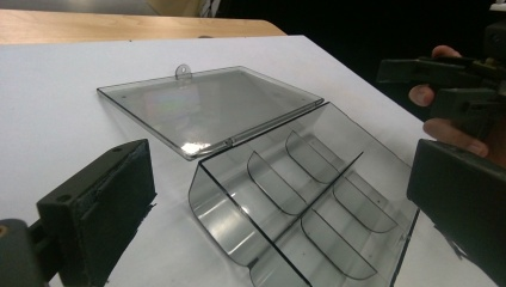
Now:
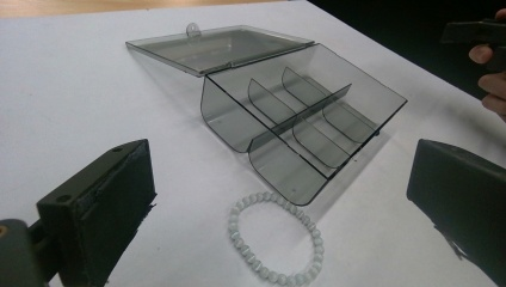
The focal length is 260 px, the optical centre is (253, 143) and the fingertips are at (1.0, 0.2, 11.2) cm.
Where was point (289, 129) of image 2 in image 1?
[297, 221]
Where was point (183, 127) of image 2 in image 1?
[163, 222]
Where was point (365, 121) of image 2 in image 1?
[376, 198]
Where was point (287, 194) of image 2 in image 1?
out of view
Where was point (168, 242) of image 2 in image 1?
out of view
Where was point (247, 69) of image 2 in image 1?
[250, 143]
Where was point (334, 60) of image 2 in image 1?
[347, 124]
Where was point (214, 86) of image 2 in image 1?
[208, 179]
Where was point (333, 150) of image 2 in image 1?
[349, 253]
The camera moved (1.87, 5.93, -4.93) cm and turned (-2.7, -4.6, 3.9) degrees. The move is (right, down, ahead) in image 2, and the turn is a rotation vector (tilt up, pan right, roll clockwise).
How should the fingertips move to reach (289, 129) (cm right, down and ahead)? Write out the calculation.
Same point in image 1: (297, 221)
Lens distortion: small
With the camera's turn undone = (297, 221) rotated by (2.7, 4.6, -3.9) degrees = (323, 205)
Disparity in y = 205 - 129 = 76 px
Pixels from centre = 205 - 143 = 62 px
Depth = (focal length × move down - pixels from centre × move ahead) / disparity = (260 × 5.93 - 62 × (-4.93)) / 76 = (1541.8 - (-305.66)) / 76 = 1847.46 / 76 = 24.3 cm
Right of the camera = (x - centre x) × depth / focal length = (289 - 253) × 24.3 / 260 = 3.4 cm
Down from the camera = (y - centre y) × depth / focal length = (129 - 143) × 24.3 / 260 = -1.3 cm
Offset = (right, down, depth) - fingertips = (3.4, -1.3, 24.3) - (1.0, 0.2, 11.2) = (2.4, -1.5, 13.1) cm
Between the fingers? no
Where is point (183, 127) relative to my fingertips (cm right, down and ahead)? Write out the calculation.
Same point in image 1: (163, 222)
Lens distortion: small
With the camera's turn undone = (163, 222) rotated by (2.7, 4.6, -3.9) degrees = (192, 212)
Disparity in y = 212 - 127 = 85 px
Pixels from centre = 212 - 143 = 69 px
Depth = (focal length × move down - pixels from centre × move ahead) / disparity = (260 × 5.93 - 69 × (-4.93)) / 85 = (1541.8 - (-340.17)) / 85 = 1881.97 / 85 = 22.1 cm
Right of the camera = (x - centre x) × depth / focal length = (183 - 253) × 22.1 / 260 = -6.0 cm
Down from the camera = (y - centre y) × depth / focal length = (127 - 143) × 22.1 / 260 = -1.4 cm
Offset = (right, down, depth) - fingertips = (-6.0, -1.4, 22.1) - (1.0, 0.2, 11.2) = (-7.0, -1.6, 10.9) cm
Between the fingers? no
